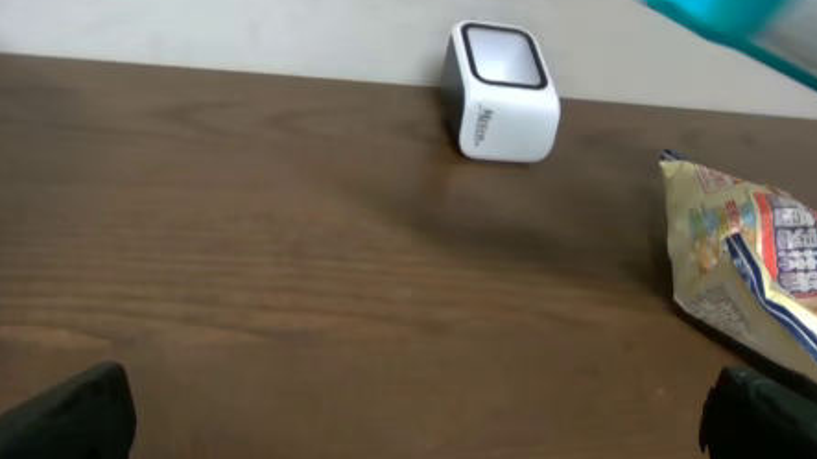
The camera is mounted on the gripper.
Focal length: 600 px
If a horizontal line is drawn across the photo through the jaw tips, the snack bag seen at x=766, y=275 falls above it.
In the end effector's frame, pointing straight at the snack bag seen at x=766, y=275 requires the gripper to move down.
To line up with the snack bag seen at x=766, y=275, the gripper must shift right.
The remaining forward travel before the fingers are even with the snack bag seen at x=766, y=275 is 22.1 centimeters.
